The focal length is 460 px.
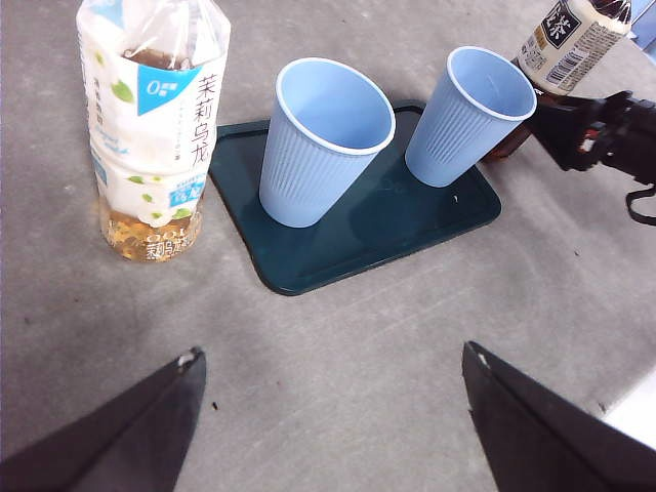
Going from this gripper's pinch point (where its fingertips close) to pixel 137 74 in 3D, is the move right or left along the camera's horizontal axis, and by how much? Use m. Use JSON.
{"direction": "left", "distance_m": 0.083}

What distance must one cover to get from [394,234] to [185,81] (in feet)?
0.820

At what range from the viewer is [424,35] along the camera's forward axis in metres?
0.610

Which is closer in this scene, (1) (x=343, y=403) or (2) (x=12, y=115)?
(1) (x=343, y=403)

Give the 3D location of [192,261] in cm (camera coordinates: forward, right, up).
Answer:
(33.7, -10.4, -1.1)

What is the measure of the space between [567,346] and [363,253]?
207 millimetres

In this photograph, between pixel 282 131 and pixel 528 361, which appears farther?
pixel 528 361

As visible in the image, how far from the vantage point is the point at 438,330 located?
0.382 m

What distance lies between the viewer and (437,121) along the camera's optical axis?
40.4 cm

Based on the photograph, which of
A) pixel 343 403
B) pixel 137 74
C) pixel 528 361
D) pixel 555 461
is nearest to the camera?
pixel 555 461

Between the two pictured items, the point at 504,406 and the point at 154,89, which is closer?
the point at 504,406

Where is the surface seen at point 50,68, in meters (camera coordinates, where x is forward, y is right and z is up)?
(0.379, -0.231, 0.145)

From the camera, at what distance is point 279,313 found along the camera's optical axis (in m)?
0.341

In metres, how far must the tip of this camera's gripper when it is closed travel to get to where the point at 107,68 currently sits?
0.159

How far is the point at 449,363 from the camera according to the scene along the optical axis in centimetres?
37.0

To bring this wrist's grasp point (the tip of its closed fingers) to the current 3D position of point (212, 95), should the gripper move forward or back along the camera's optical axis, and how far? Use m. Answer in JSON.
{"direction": "forward", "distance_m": 0.096}

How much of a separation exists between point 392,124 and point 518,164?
279mm

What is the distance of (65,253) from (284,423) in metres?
0.183

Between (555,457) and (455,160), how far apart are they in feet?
1.212

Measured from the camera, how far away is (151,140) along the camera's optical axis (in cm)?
22.1

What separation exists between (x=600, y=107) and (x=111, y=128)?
1.303 feet

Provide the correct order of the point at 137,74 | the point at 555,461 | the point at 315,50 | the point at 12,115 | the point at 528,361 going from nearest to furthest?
the point at 555,461 → the point at 137,74 → the point at 12,115 → the point at 528,361 → the point at 315,50

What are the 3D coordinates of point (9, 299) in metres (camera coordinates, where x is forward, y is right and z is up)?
(0.283, -0.198, -0.032)

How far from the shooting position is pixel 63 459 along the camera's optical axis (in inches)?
2.89

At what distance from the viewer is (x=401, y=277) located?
396 millimetres

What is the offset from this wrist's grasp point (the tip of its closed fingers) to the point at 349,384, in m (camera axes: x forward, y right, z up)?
(0.208, 0.008, -0.069)

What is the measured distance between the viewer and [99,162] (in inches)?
9.89
